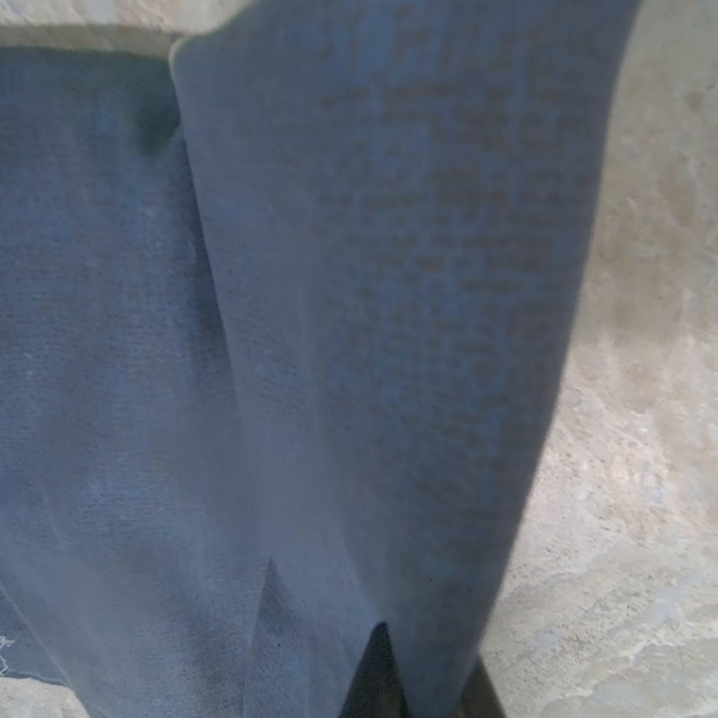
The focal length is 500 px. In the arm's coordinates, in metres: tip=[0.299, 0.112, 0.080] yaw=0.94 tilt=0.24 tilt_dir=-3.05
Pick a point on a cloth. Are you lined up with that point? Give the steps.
Cloth: at (148, 334)
Spot straight below the gripper: (426, 632)
Gap right in the image ≈ -0.091 m
Gap up in the image ≈ 0.036 m
Image right, in the arm's axes = (cos(yaw), sin(yaw)) = (cos(0.94), sin(0.94)) = (0.590, 0.808)
Image up, in the arm's axes = (-sin(yaw), cos(yaw)) = (-0.808, 0.590)
Move = gap right × image right + gap up × image up = -0.091 × (0.590, 0.808) + 0.036 × (-0.808, 0.590) = (-0.083, -0.052) m
New position = tip + move = (0.299, 0.112) + (-0.083, -0.052) = (0.216, 0.060) m
Distance to move = √((-0.083)² + (-0.052)²) = 0.098 m
Lined up (within 0.02 m)? 0.098 ≥ 0.02, so no
